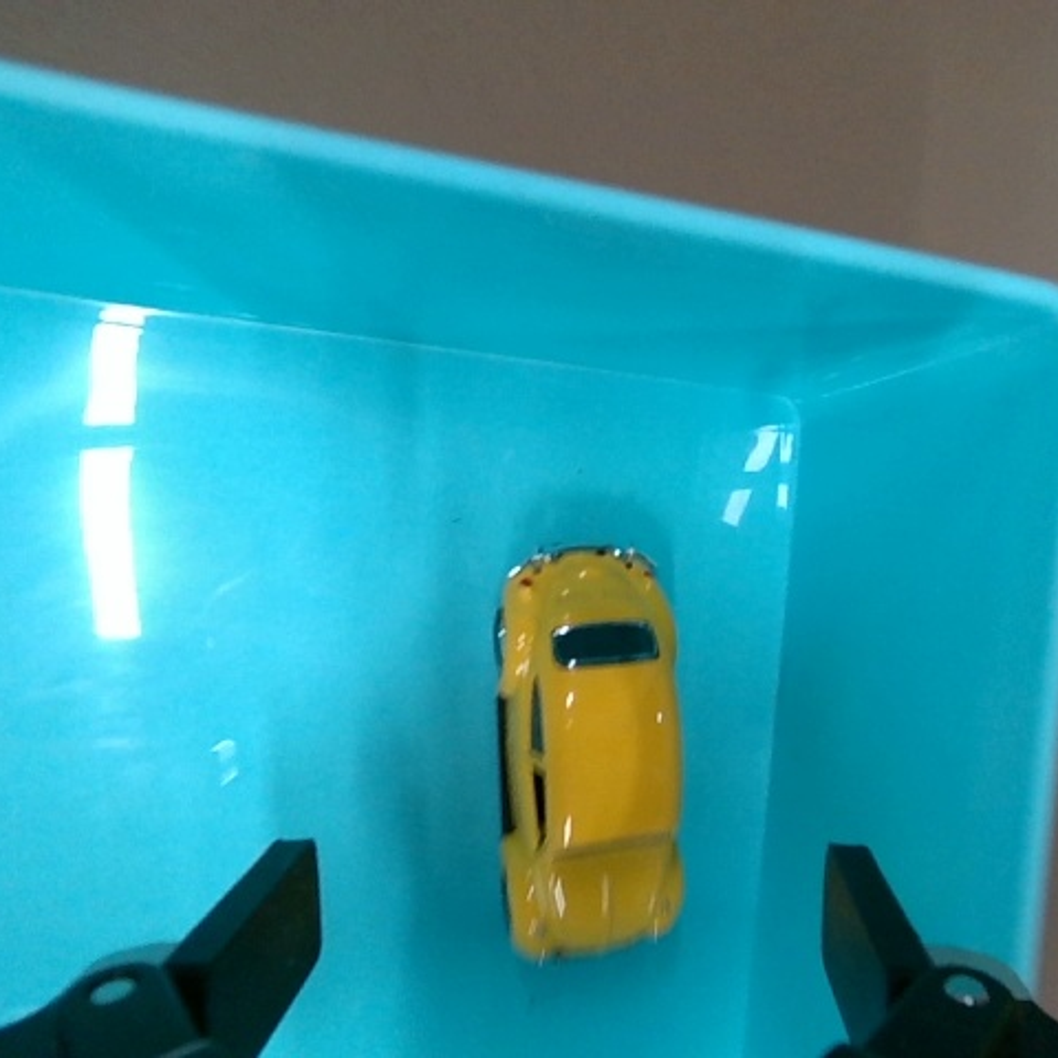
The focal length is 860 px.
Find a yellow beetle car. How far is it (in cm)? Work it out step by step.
Location: (591, 783)
Endpoints: (585, 547), (596, 950)
Size in pixels = sqrt((596 - 585)^2 + (950 - 547)^2) = 403 px
Actual size ≈ 8.7 cm
Depth = focal length * actual size / size in pixels = 860 * 8.7 / 403 = 18.6 cm
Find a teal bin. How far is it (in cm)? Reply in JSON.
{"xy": [929, 576], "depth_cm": 19.1}
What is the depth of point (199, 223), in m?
0.138
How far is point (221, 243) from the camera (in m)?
0.147
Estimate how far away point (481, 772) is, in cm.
20.9
